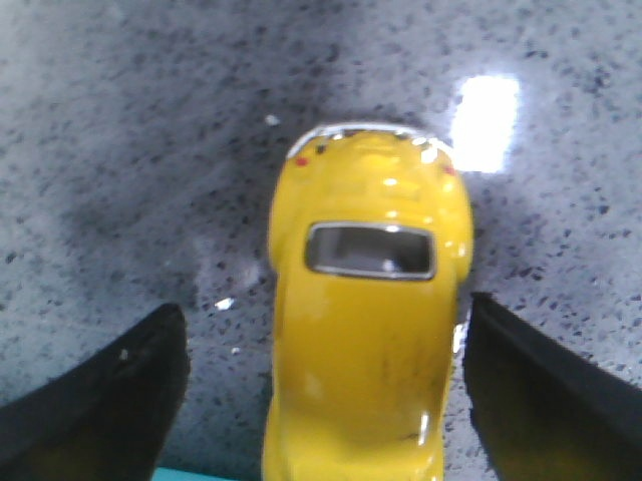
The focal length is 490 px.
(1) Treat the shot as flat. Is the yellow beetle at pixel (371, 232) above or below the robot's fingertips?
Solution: Above.
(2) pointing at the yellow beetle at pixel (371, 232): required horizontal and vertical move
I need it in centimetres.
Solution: Right by 1.0cm; up by 3.7cm.
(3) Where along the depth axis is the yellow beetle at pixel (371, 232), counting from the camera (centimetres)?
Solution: 9.4cm.
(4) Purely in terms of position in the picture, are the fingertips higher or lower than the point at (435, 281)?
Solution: Lower.
